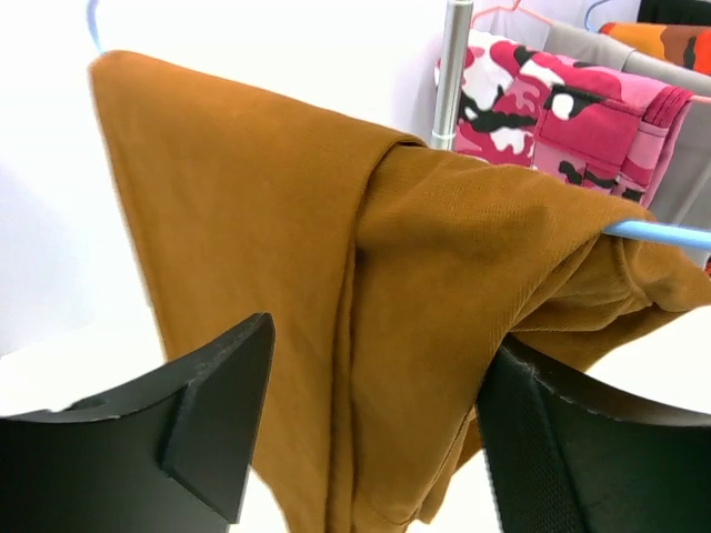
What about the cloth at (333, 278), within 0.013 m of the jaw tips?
No.

